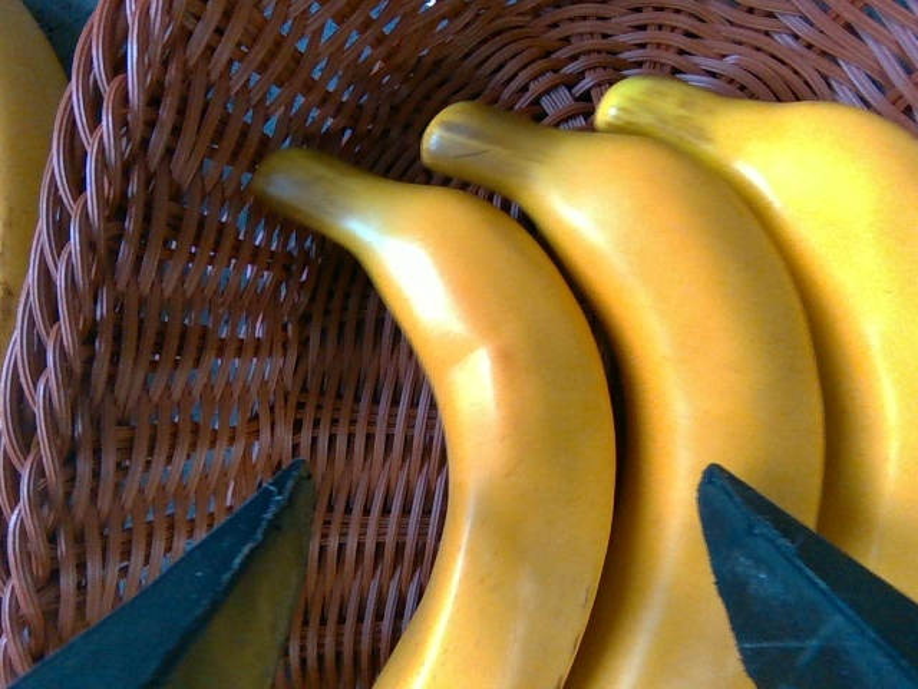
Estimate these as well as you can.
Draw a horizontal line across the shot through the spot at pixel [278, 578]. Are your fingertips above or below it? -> The fingertips appear above the spot at pixel [278, 578] in the shot.
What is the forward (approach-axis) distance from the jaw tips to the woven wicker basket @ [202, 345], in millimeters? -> 46 mm.
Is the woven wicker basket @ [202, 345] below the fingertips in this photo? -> No.
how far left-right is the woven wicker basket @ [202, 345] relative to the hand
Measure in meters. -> Close to 0.071 m to the left.
